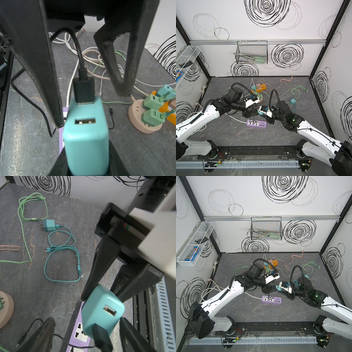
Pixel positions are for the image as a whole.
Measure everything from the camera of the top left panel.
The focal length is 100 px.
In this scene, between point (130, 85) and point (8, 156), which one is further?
point (8, 156)

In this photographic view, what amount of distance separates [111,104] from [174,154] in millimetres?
224

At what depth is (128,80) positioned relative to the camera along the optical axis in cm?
9.1

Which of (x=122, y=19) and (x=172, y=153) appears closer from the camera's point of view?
(x=122, y=19)

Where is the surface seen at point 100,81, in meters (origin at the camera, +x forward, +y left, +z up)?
(0.407, -0.051, 0.025)

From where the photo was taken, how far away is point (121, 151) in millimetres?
276

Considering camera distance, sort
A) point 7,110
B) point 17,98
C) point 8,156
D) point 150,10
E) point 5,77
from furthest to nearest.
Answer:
point 5,77 > point 17,98 > point 7,110 > point 8,156 > point 150,10

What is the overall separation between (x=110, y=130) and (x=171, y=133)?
0.210 meters

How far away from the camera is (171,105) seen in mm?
347

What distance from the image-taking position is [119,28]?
0.303 ft

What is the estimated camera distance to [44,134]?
266 millimetres

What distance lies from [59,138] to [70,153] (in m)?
0.242

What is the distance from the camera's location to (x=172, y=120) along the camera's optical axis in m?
0.350

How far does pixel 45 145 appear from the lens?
25.4 centimetres

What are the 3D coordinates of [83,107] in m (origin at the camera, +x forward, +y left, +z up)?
(0.069, 0.003, -0.013)

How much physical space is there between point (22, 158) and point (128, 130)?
0.291m

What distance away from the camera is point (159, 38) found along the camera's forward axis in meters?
0.594
